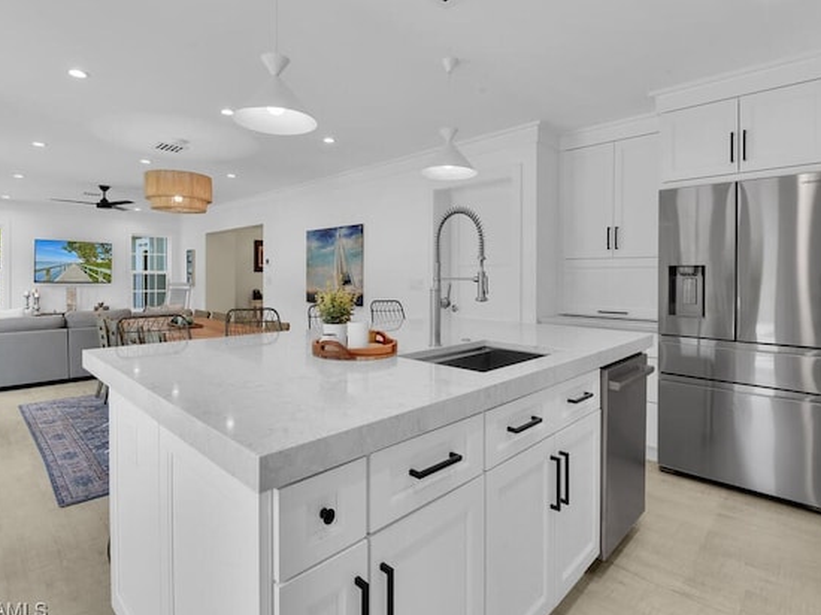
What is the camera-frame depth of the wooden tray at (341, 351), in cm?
159.8
